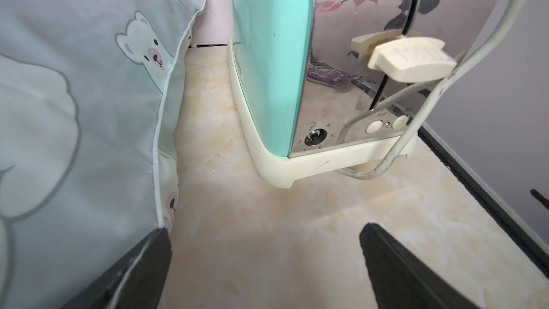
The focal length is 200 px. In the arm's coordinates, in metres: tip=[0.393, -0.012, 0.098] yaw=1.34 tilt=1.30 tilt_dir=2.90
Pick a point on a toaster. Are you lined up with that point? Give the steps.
Toaster: at (266, 57)
Going straight down, the gripper lands at: (265, 290)
Gap right in the picture ≈ -0.004 m
Gap up in the picture ≈ 0.092 m
Picture right, in the arm's axes = (cos(yaw), sin(yaw)) = (cos(1.34), sin(1.34)) = (0.229, 0.973)
Picture up, in the arm's axes = (-sin(yaw), cos(yaw)) = (-0.973, 0.229)
Move = gap right × picture right + gap up × picture up = -0.004 × (0.229, 0.973) + 0.092 × (-0.973, 0.229) = (-0.090, 0.017) m
Goal = tip + move = (0.393, -0.012) + (-0.090, 0.017) = (0.303, 0.005) m
Distance to move = √((-0.090)² + 0.017²) = 0.092 m
Lined up (within 0.02 m)? 0.092 ≥ 0.02, so no
